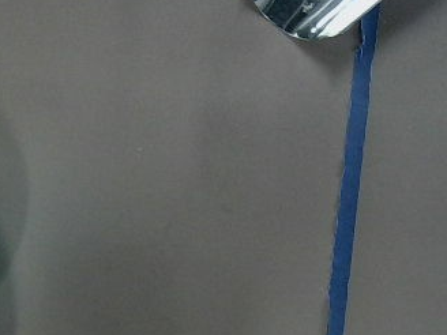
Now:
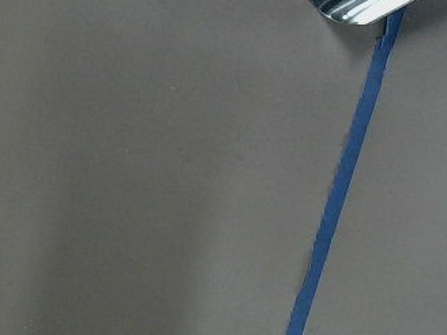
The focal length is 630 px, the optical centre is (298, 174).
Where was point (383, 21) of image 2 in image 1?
[357, 27]
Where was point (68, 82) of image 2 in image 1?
[26, 164]
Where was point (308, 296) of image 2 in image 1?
out of view
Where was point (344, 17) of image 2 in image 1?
[312, 31]
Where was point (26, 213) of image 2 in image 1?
[5, 317]
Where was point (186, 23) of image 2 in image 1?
[141, 75]
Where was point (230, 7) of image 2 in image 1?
[187, 48]
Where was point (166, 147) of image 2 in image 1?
[145, 215]
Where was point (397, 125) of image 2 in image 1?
[396, 141]
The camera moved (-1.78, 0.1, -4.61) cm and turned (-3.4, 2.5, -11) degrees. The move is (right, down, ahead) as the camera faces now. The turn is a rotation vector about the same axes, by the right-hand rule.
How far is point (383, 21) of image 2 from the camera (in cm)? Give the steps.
Match in image 1: (357, 27)
Lens distortion: small
Corrected for the turn = (357, 27) rotated by (3.4, -2.5, 11) degrees = (361, -1)
Parallax in x = 361 - 383 = -22 px
Pixels from centre = 361 - 298 = 63 px
Depth = (focal length * move right - pixels from centre * move ahead) / parallax = (630 * (-1.78) - 63 * (-4.61)) / (-22) = (-1121.4 - (-290.43)) / (-22) = -830.97 / (-22) = 37.8 cm
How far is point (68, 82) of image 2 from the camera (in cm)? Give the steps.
Match in image 1: (26, 164)
Lens distortion: small
Corrected for the turn = (26, 164) rotated by (3.4, -2.5, 11) degrees = (2, 70)
Parallax in x = 2 - 68 = -66 px
Pixels from centre = 2 - 298 = -296 px
Depth = (focal length * move right - pixels from centre * move ahead) / parallax = (630 * (-1.78) - (-296) * (-4.61)) / (-66) = (-1121.4 - 1364.56) / (-66) = -2485.96 / (-66) = 37.7 cm
